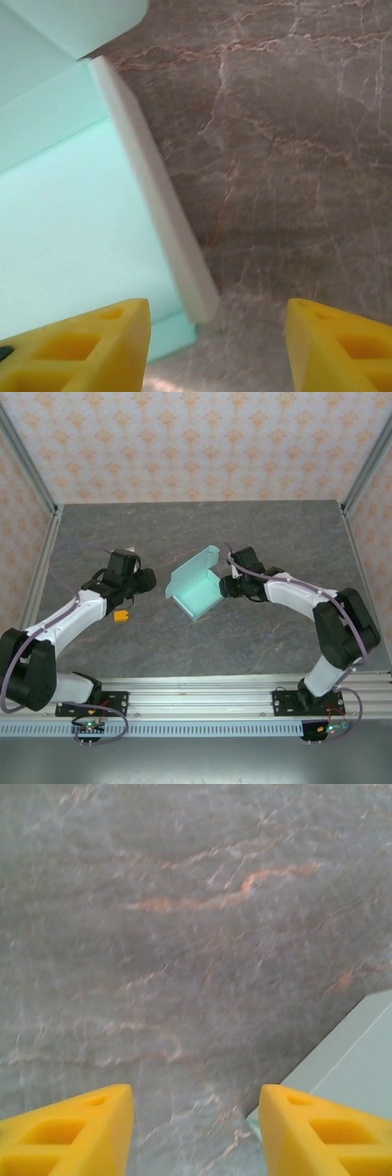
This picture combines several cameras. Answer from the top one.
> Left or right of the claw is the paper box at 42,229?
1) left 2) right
1
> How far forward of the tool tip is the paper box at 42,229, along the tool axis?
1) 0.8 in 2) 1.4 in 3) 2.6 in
3
